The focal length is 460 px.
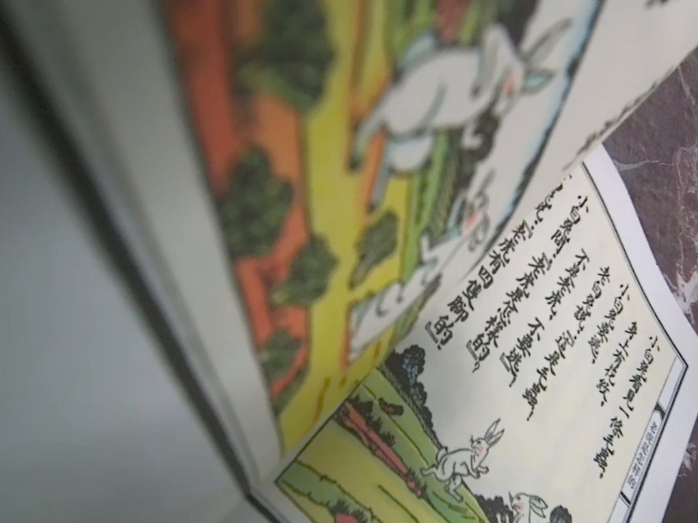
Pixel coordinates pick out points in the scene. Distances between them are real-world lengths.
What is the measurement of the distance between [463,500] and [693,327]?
0.163 metres

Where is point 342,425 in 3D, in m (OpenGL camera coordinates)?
(-0.001, -0.040, -0.117)

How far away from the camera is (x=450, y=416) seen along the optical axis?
131 millimetres

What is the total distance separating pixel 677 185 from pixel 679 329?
0.070 meters

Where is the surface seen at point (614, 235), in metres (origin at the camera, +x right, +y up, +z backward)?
(0.113, 0.011, -0.182)

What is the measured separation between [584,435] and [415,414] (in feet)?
0.255

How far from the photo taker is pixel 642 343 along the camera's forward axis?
18.1 cm

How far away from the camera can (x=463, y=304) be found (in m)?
0.139

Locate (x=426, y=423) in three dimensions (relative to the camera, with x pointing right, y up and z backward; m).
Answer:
(0.023, -0.044, -0.128)

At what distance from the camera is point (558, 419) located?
151 millimetres

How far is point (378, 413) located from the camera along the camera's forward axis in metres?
0.122

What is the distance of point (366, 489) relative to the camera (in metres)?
0.117

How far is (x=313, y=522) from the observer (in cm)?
11.0

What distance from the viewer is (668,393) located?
0.186 meters

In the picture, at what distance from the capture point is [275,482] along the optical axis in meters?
0.108
